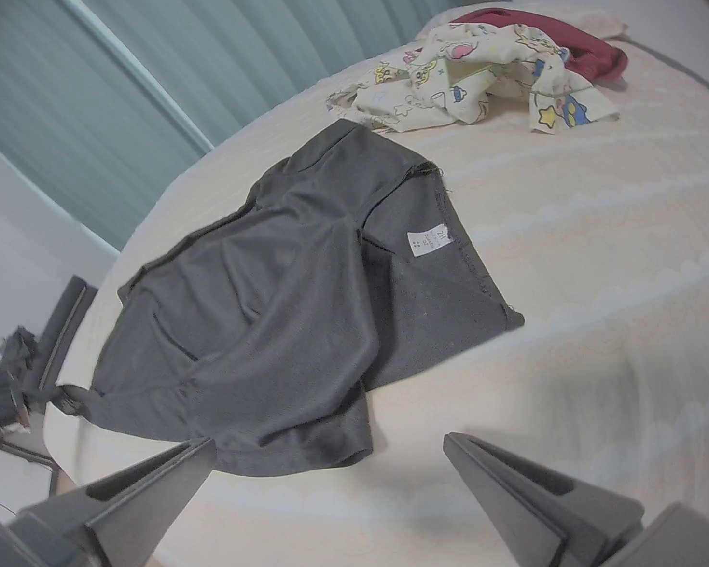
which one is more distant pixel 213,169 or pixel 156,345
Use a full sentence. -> Ranking pixel 213,169 and pixel 156,345 by depth, the farther comes out as pixel 213,169.
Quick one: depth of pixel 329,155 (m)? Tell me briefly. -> Judging by eye, pixel 329,155 is 0.299 m from the camera.
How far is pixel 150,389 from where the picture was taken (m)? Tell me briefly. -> The scene depth at pixel 150,389 is 0.207 m.
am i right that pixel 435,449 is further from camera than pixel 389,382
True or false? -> False.
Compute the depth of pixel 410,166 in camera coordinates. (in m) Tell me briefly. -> Measured from the camera, pixel 410,166 is 0.231 m away.
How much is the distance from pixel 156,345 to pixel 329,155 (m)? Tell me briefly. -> The straight-line distance between pixel 156,345 and pixel 329,155 is 0.327 m.
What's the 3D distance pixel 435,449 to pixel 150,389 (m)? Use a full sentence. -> The direct distance between pixel 435,449 and pixel 150,389 works out to 0.290 m.
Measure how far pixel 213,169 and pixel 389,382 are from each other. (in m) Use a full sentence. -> A straight line from pixel 213,169 to pixel 389,382 would be 0.884 m long.
